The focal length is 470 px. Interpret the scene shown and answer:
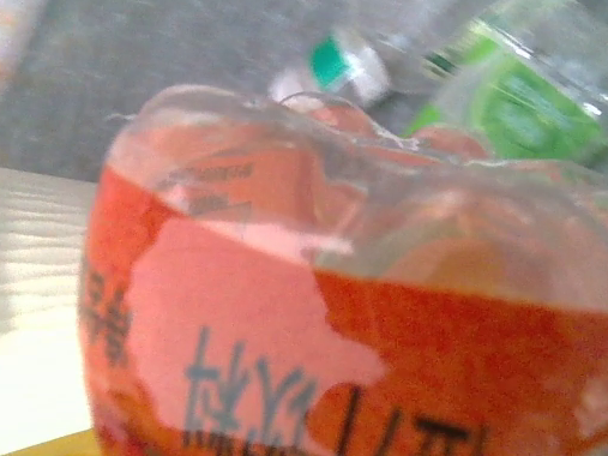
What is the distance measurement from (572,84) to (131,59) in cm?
36.5

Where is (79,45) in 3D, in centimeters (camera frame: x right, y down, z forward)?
(-21.7, -17.7, 47.0)

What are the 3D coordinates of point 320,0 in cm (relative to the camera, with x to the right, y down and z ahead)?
(1.0, -13.7, 28.6)

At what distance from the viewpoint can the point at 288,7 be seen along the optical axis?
302 mm

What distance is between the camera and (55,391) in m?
0.302

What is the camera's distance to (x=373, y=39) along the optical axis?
0.856 ft

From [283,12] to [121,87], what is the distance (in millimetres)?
188

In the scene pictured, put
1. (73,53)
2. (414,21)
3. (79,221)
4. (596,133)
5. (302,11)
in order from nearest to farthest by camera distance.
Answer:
1. (596,133)
2. (414,21)
3. (302,11)
4. (79,221)
5. (73,53)

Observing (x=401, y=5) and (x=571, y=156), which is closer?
(x=571, y=156)

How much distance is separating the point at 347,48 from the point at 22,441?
0.304m

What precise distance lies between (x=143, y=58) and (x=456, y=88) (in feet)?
1.013

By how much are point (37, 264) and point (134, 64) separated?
197mm

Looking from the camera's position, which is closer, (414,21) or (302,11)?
(414,21)

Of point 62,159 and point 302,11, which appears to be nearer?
point 302,11

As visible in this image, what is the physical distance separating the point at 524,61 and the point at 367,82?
78mm

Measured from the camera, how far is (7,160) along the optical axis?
57.8 cm

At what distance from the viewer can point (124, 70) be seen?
42.0 cm

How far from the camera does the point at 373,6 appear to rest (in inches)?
10.31

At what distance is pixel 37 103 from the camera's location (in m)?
0.526

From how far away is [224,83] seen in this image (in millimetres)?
339

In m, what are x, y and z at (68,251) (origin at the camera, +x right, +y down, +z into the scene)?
(-0.156, 0.016, 0.319)

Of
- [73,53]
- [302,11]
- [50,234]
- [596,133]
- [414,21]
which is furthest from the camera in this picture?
[73,53]

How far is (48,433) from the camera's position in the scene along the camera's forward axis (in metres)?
0.314
